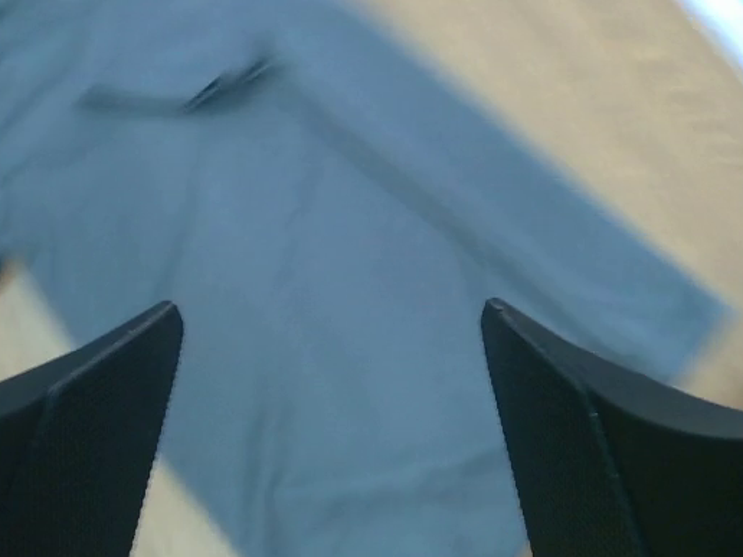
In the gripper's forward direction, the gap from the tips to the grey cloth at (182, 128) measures 26 centimetres.
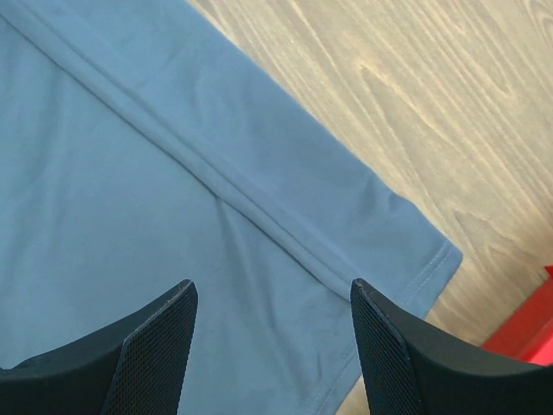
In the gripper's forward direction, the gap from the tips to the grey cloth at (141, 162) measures 13 centimetres.
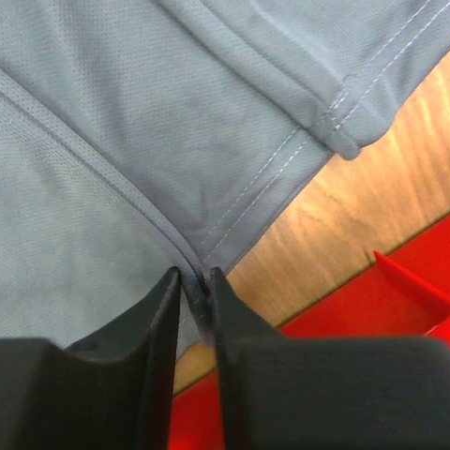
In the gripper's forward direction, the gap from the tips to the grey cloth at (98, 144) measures 4 centimetres.
